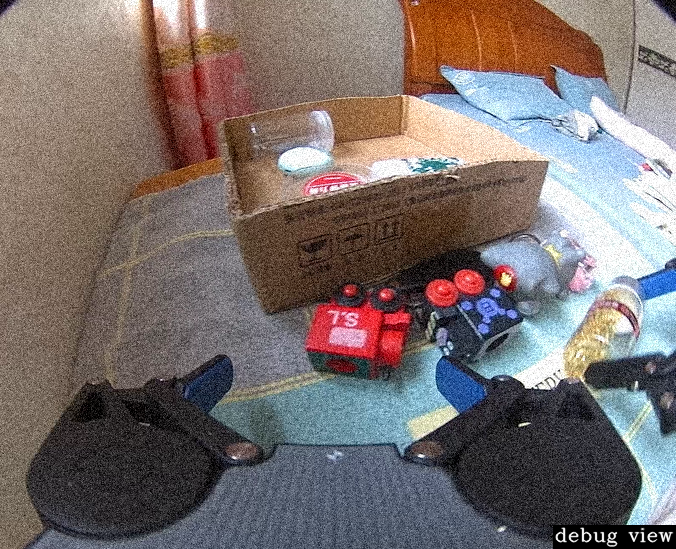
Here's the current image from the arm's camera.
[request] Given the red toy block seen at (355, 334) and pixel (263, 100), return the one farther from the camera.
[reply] pixel (263, 100)
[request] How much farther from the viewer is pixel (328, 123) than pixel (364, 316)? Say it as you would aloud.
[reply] sixteen centimetres
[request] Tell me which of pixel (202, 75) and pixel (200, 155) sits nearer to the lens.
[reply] pixel (202, 75)
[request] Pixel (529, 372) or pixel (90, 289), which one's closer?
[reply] pixel (529, 372)
